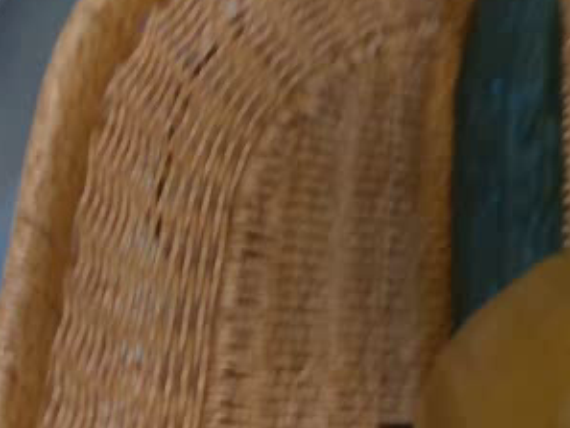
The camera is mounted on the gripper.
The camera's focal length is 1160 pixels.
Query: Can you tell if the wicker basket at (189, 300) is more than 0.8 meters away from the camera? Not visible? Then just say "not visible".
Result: no
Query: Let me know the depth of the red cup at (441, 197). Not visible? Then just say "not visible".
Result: not visible
